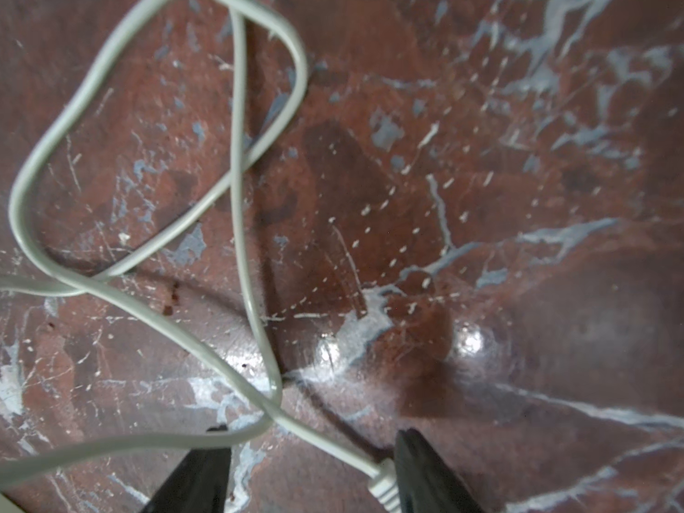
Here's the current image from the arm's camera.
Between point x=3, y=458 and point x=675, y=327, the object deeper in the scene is point x=3, y=458.
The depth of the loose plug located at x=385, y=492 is eleven centimetres.
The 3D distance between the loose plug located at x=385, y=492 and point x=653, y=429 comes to eight centimetres.
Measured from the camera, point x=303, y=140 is nine centimetres away.
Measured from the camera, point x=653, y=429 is ten centimetres away.
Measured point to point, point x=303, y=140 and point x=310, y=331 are six centimetres apart.
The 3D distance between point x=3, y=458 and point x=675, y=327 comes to twenty-nine centimetres.
